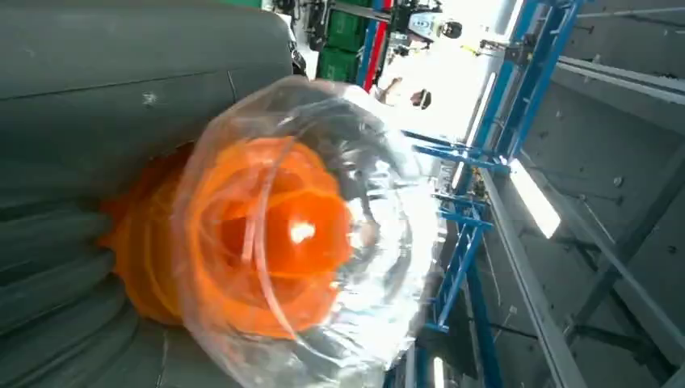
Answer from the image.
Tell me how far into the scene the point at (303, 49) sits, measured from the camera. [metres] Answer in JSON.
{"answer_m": 1.08}
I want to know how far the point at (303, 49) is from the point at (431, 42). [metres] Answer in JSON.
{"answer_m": 2.92}
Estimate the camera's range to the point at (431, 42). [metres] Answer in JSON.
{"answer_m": 3.58}
